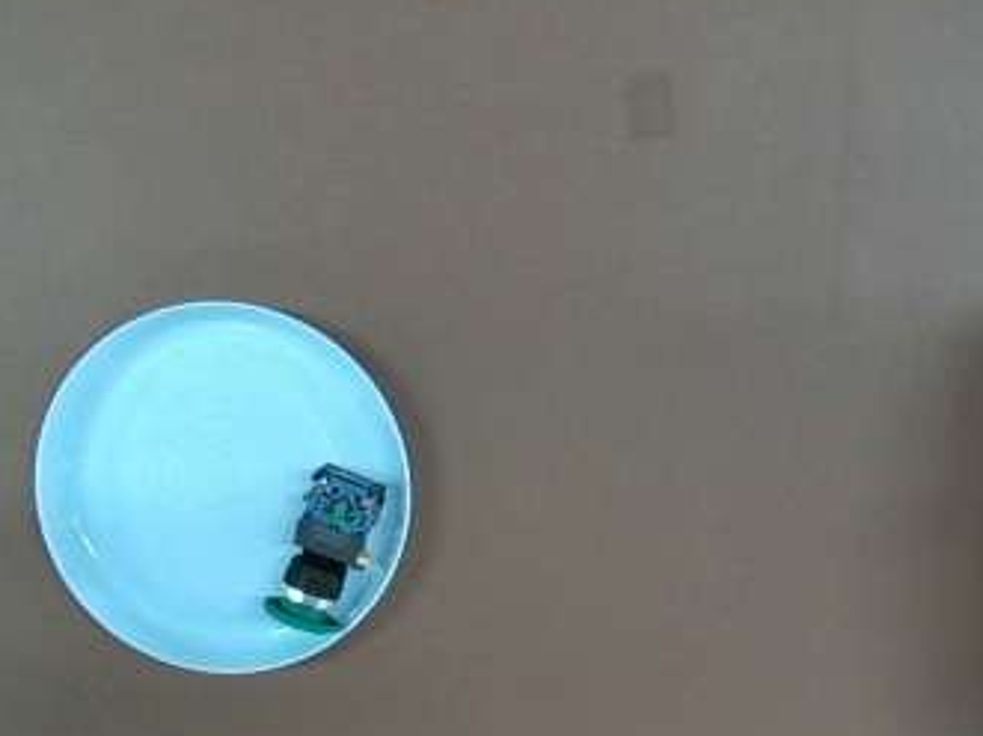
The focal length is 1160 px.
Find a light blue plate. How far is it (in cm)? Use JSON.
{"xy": [197, 419], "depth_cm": 56.9}
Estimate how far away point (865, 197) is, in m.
0.550
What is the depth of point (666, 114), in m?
0.545
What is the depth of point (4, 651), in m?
0.590
